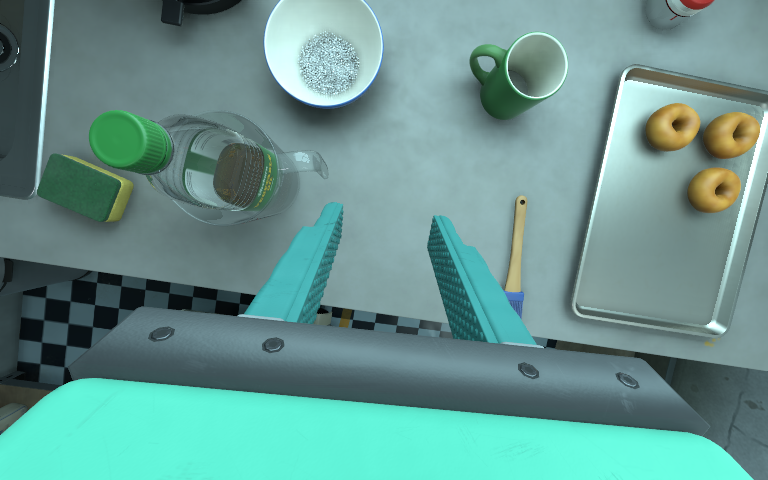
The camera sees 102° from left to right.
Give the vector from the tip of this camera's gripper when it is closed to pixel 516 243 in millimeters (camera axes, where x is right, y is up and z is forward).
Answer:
(204, -15, 281)

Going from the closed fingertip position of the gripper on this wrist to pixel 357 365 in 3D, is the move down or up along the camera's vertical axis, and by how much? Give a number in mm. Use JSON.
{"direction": "down", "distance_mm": 36}

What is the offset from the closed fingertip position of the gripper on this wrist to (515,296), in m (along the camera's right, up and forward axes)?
(0.205, -0.098, 0.286)

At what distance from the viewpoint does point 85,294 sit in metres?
1.362

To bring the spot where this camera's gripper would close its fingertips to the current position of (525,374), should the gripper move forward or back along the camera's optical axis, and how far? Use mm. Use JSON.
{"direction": "back", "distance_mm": 137}

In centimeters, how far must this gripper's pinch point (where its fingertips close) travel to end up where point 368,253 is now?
28.4

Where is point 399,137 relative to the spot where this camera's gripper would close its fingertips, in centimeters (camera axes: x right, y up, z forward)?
(2.2, 14.6, 26.8)

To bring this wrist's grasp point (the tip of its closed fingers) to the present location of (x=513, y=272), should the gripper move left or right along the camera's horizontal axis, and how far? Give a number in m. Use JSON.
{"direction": "right", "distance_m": 0.201}

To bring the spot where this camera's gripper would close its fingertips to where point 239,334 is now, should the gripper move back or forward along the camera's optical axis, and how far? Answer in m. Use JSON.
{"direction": "back", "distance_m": 0.137}

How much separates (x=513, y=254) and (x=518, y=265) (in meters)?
0.019

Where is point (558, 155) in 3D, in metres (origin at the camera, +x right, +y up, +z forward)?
(0.271, 0.131, 0.489)

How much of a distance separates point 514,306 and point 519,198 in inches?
6.71

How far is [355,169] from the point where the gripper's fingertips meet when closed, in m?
0.290

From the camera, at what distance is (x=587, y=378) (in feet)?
0.240

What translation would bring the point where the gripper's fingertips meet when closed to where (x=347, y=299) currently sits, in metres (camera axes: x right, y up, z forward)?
(-0.059, -0.103, 0.286)

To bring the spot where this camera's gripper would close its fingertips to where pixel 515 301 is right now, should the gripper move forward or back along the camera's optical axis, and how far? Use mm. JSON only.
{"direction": "forward", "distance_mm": 288}

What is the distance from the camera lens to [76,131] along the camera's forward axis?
0.454 m

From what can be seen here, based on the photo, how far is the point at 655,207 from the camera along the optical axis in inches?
19.77

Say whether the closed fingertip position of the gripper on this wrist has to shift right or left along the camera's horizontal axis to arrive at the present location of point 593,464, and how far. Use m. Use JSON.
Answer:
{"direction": "right", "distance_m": 0.034}
